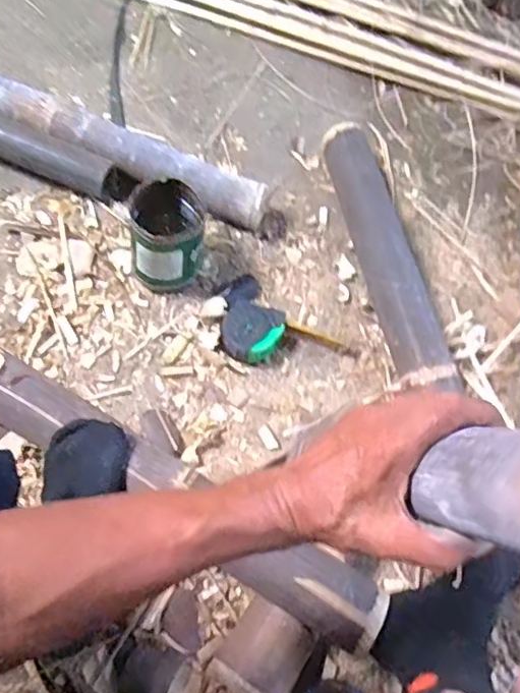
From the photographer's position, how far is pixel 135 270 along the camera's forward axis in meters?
0.790

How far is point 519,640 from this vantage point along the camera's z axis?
68.8 cm

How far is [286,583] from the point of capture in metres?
0.592

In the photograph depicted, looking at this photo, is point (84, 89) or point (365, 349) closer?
point (365, 349)

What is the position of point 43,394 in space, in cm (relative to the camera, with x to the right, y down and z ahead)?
(-25.5, 5.6, 67.5)

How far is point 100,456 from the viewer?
62.5cm

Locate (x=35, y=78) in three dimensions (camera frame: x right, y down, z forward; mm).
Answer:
(-392, -467, 991)

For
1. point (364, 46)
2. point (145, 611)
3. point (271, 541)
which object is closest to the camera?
point (271, 541)

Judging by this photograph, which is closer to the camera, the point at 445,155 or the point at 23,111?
the point at 23,111

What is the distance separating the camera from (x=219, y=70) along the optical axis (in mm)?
1012

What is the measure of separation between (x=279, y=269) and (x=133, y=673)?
0.546m

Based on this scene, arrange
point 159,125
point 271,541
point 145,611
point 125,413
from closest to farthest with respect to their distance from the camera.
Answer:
point 271,541 < point 145,611 < point 125,413 < point 159,125

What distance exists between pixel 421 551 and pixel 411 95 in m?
0.898

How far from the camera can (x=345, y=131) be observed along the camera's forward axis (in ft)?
2.983

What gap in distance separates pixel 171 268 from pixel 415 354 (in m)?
0.341

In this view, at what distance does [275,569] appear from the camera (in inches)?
23.36

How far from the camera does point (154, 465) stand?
2.110 feet

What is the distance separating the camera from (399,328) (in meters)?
0.789

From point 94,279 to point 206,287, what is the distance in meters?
0.159

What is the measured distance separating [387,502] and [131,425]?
1.469 ft

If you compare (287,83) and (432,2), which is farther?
(432,2)

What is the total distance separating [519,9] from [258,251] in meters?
0.728

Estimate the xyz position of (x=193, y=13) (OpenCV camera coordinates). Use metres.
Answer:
(-0.122, -0.615, 1.065)
